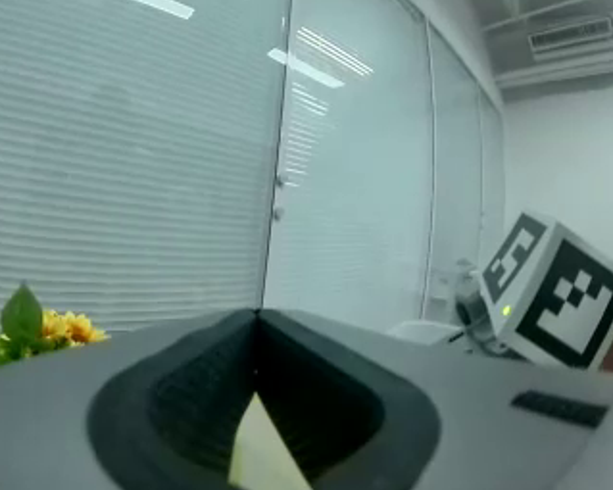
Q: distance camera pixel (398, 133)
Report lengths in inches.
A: 45.8 in
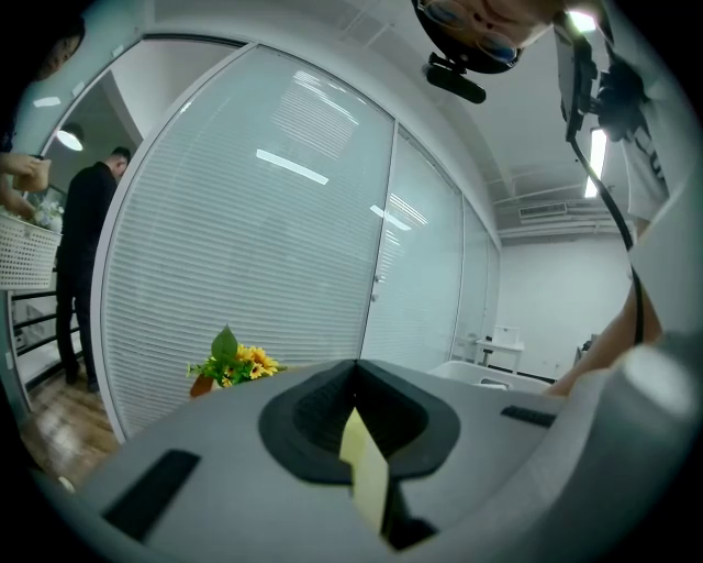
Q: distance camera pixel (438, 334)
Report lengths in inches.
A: 43.9 in
